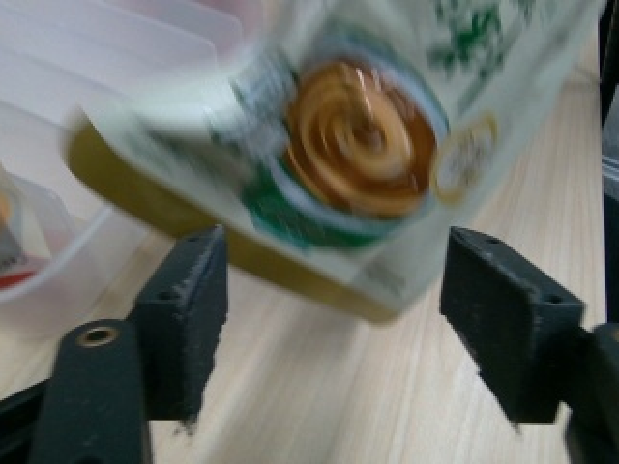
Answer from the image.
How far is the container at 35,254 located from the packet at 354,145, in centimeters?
11.8
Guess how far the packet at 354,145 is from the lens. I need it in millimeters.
123
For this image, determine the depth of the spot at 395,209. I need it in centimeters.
13.2
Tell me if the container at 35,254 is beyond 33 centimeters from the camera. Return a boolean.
false
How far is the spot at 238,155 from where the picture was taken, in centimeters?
12.2
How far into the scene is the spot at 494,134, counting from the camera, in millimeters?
135
